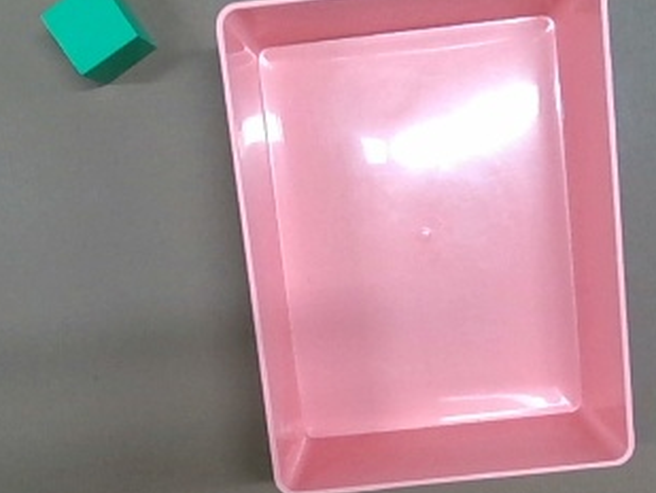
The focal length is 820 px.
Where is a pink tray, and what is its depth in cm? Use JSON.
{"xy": [425, 128], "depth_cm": 60.7}
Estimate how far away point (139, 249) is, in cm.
62.7
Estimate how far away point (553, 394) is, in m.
0.64
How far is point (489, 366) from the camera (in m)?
0.64
